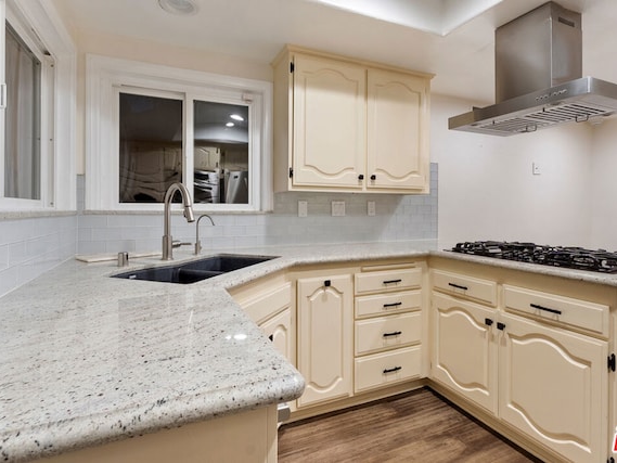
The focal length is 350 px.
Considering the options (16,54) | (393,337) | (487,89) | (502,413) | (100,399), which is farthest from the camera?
(487,89)

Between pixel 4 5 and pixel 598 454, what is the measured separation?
2.64 metres

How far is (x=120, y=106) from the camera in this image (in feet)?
6.68

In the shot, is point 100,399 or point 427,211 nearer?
point 100,399

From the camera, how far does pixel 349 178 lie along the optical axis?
2175 mm

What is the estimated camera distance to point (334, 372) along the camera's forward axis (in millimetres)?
1895

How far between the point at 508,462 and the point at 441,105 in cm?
238

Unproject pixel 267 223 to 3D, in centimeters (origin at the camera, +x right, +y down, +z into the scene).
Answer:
(-27, -5, 232)

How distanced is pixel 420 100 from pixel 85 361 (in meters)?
2.39

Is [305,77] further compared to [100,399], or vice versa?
[305,77]

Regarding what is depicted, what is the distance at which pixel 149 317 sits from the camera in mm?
803

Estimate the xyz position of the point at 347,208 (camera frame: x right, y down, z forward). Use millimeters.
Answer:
(288, -167, 2520)

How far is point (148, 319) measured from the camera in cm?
79

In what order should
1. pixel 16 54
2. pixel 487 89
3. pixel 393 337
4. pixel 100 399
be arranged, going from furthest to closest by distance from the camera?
1. pixel 487 89
2. pixel 393 337
3. pixel 16 54
4. pixel 100 399

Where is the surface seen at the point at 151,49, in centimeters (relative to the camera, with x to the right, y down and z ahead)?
(-91, -106, 203)

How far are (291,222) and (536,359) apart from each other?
5.10 feet

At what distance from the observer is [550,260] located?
1543mm

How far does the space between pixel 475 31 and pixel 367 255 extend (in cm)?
132

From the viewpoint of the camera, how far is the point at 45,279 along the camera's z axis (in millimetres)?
1250

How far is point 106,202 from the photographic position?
6.51 ft

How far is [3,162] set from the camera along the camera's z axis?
1.20 metres

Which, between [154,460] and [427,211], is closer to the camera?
[154,460]

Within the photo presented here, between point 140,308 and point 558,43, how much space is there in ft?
6.68
